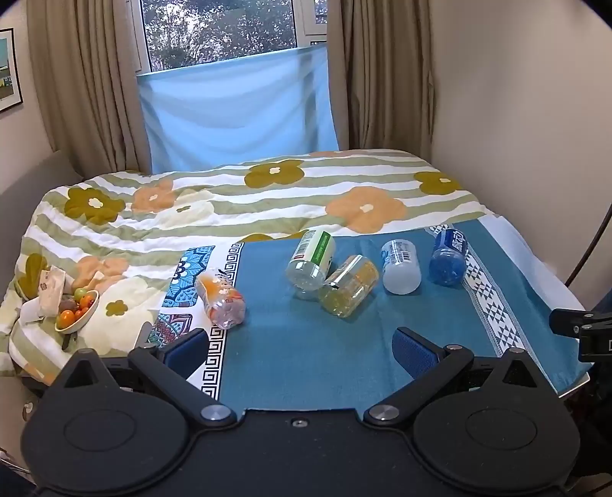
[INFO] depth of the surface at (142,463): 4 cm
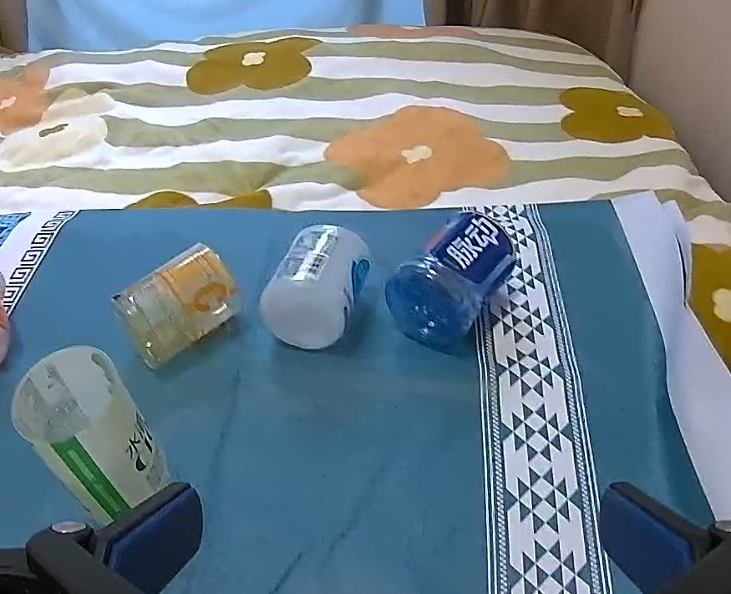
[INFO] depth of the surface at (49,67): 129 cm
